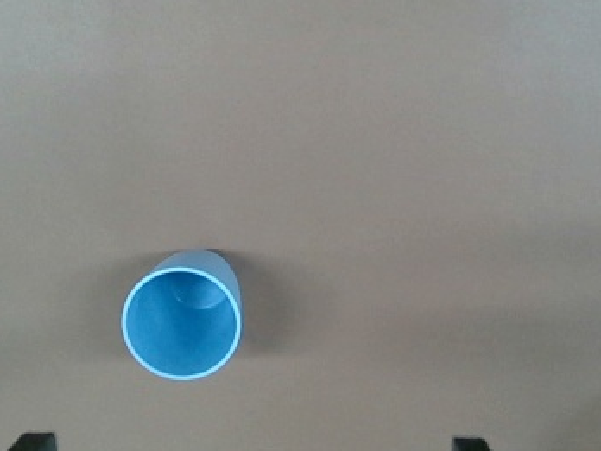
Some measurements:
**Now find how far the plain blue cup at (x=182, y=317) is from the surface at (x=18, y=146). (in m) Just the number.**
0.187

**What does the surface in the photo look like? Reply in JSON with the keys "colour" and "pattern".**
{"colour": "greyish beige", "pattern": "plain"}

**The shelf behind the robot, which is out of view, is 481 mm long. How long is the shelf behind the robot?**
The shelf behind the robot is 481 mm long.

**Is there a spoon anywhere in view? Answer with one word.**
No

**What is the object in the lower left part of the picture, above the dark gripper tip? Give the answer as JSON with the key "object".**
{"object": "blue cup"}

**Where along the depth axis is the surface at (x=598, y=332), counting from the camera? (in m) Just the number.**
0.568

